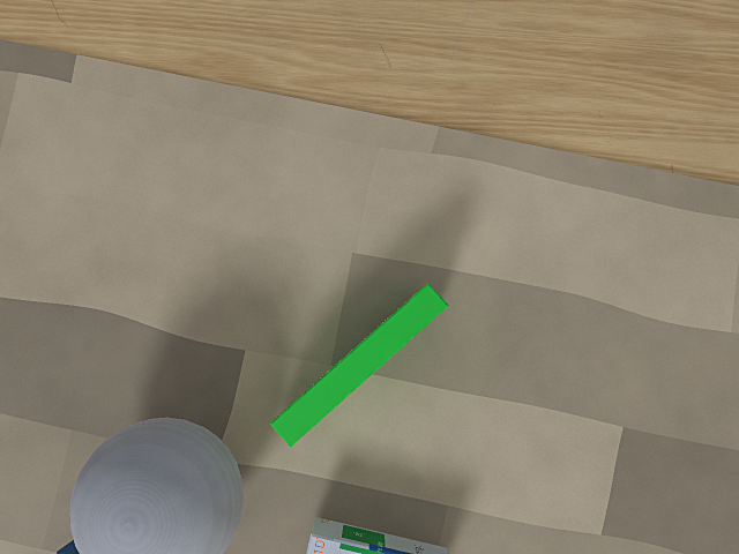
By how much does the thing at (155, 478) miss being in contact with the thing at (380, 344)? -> roughly 2.2 centimetres
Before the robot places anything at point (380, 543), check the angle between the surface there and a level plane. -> roughly 90°
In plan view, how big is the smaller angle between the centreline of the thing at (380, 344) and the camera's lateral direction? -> roughly 42°
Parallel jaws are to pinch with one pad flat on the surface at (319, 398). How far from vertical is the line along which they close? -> roughly 0°
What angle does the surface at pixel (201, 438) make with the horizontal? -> roughly 80°
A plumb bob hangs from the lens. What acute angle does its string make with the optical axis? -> roughly 5°
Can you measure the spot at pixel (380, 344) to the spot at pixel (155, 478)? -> roughly 9.8 centimetres
